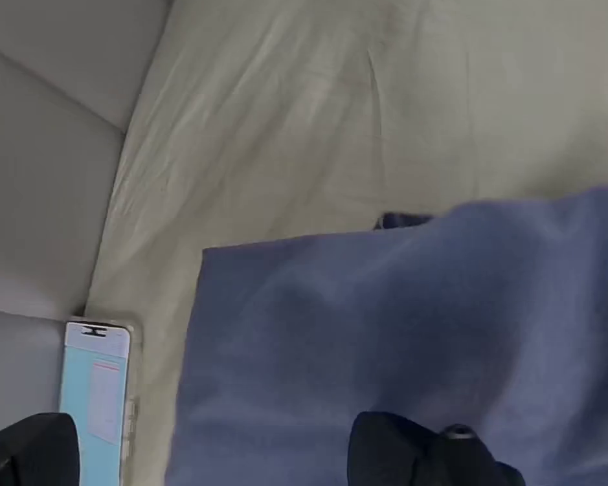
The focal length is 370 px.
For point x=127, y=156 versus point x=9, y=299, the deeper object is point x=127, y=156.
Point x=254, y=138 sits 22.1 centimetres from the camera.
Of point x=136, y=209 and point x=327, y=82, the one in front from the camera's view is point x=327, y=82.
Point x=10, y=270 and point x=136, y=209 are 10.3 centimetres apart.
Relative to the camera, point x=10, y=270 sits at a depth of 18.0 centimetres.
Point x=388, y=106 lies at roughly 18.7 centimetres from the camera.
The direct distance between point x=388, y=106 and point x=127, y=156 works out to 20.9 centimetres.
